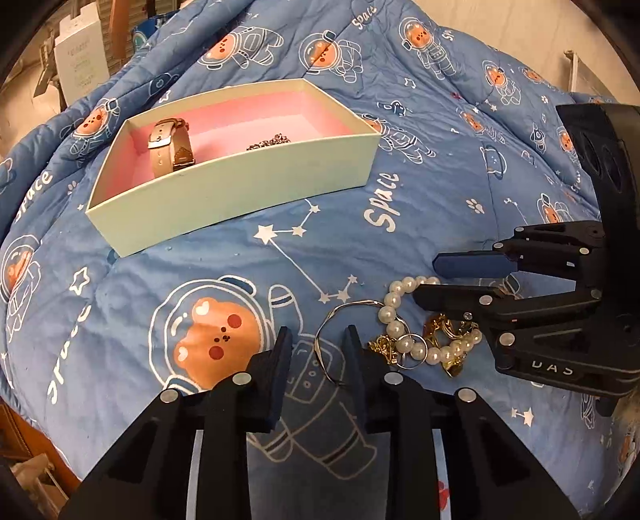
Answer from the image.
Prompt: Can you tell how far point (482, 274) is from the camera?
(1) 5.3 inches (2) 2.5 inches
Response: (1)

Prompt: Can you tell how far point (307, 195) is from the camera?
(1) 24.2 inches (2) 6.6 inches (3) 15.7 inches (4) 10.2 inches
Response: (2)

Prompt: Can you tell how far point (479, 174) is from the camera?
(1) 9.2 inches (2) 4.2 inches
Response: (1)

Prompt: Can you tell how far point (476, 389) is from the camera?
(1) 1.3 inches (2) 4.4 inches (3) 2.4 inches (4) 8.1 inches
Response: (2)

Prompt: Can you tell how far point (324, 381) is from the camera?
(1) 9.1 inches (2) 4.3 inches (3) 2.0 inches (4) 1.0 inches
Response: (2)

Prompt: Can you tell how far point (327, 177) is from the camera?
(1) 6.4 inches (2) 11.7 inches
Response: (1)

